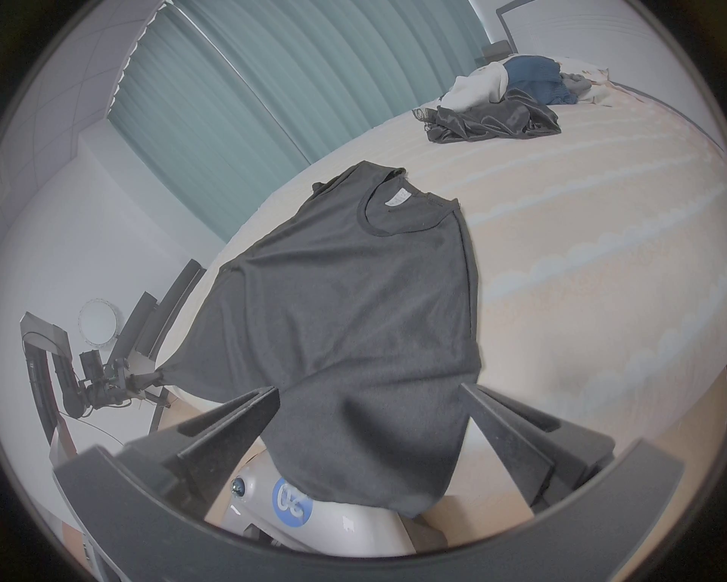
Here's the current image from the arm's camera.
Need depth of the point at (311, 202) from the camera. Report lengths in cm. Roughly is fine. About 40 cm
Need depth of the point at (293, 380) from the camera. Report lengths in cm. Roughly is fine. About 15 cm
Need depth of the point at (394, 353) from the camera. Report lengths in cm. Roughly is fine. About 12 cm
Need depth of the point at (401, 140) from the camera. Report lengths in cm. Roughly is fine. About 46 cm
